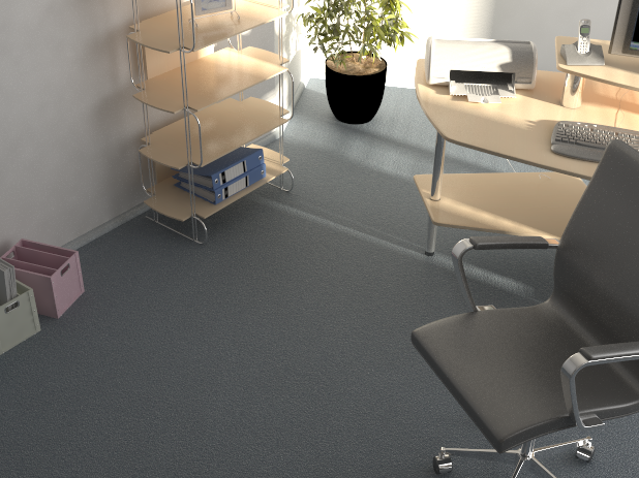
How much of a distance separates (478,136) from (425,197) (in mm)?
565

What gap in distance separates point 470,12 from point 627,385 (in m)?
3.04

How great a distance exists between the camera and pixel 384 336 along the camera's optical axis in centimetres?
348

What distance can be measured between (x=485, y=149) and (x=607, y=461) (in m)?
1.14

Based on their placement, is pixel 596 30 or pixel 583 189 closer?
pixel 583 189

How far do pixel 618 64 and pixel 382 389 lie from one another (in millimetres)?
1539

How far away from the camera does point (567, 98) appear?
11.4 feet

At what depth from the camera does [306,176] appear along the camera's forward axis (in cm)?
448

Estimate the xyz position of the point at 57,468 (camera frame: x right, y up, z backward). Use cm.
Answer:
(-82, -72, -293)

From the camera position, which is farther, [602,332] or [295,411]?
[295,411]

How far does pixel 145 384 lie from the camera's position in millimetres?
3245

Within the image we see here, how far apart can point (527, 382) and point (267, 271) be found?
1577mm

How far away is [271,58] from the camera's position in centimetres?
407

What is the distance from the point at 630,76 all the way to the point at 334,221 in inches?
56.8

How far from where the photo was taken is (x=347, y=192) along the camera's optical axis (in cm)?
436

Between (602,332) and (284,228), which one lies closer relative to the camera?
(602,332)

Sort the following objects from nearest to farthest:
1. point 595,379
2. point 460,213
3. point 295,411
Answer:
point 595,379 < point 295,411 < point 460,213

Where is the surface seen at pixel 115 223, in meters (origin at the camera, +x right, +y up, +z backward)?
(-0.89, 0.07, -4.06)

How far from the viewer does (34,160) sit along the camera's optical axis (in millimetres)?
3619

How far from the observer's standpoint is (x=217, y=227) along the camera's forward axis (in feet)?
13.4

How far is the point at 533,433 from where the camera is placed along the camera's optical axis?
7.70 feet

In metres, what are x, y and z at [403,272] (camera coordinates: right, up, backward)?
(0.35, -0.14, -3.83)

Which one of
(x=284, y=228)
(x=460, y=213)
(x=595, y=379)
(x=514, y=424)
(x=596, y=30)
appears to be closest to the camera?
(x=514, y=424)
